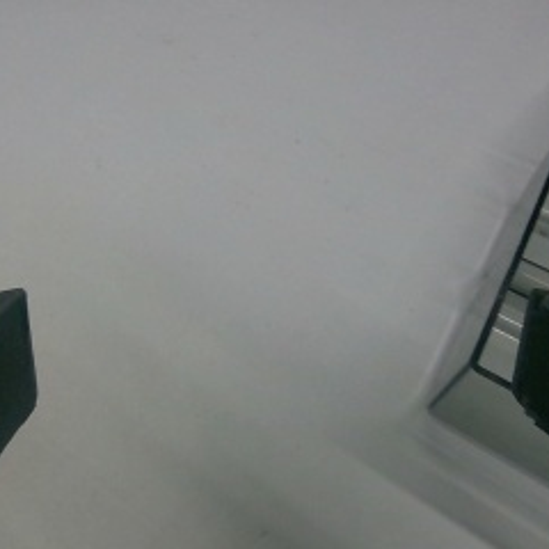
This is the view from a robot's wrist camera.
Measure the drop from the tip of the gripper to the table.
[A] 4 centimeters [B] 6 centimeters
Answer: [B]
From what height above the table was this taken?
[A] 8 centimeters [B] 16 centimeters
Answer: [B]
